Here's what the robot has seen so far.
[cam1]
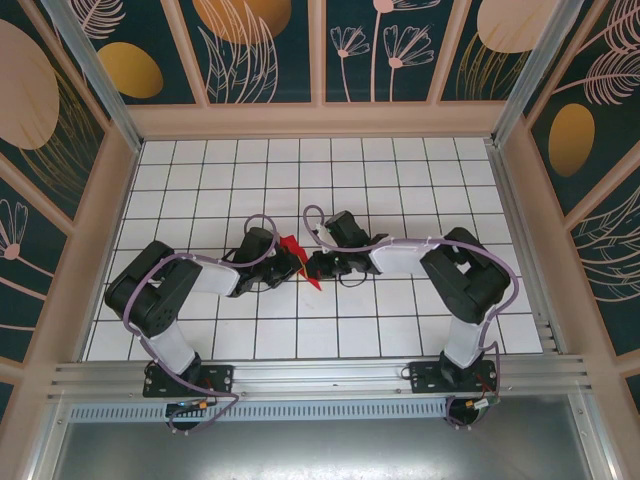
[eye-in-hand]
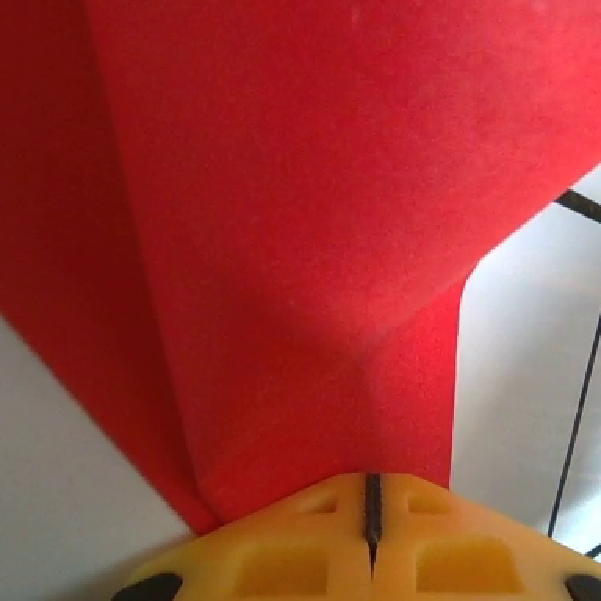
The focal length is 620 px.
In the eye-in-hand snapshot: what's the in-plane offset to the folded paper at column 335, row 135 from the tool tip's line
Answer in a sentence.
You'd go 0.2 inches to the left and 2.2 inches up.
